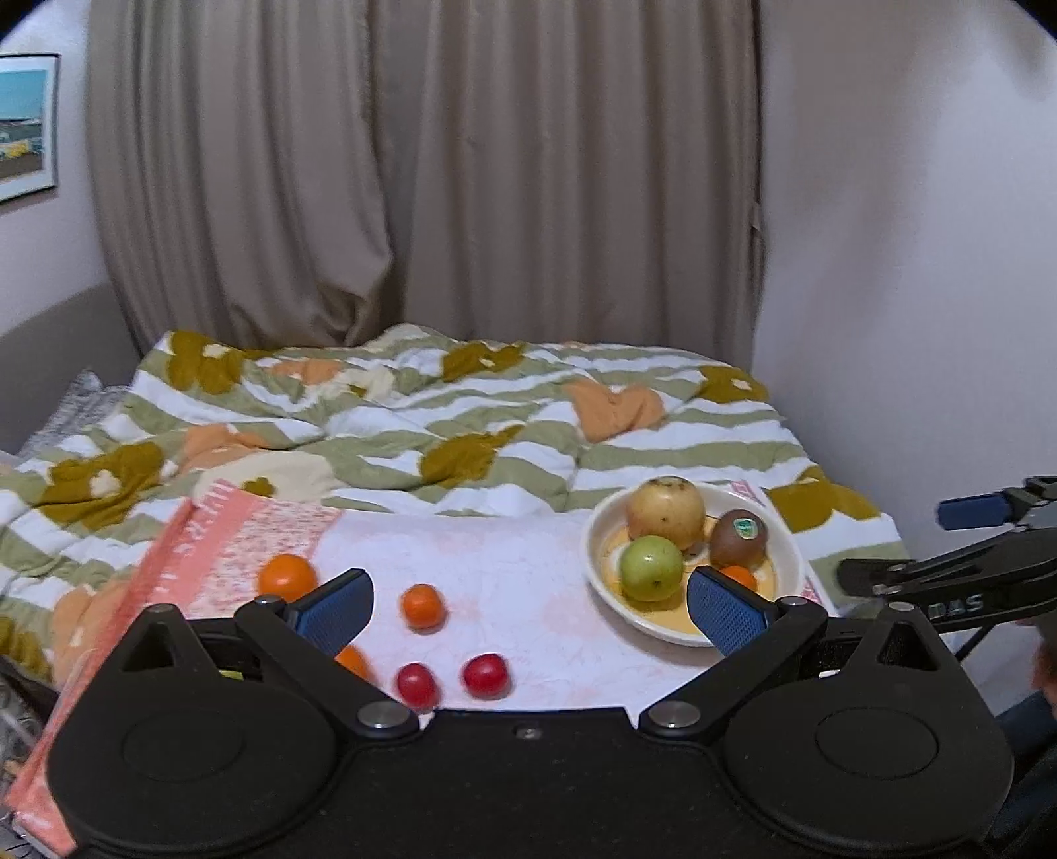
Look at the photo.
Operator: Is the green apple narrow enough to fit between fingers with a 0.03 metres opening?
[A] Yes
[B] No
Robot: [B]
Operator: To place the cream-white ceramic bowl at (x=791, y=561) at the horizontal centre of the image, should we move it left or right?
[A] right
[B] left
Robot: [B]
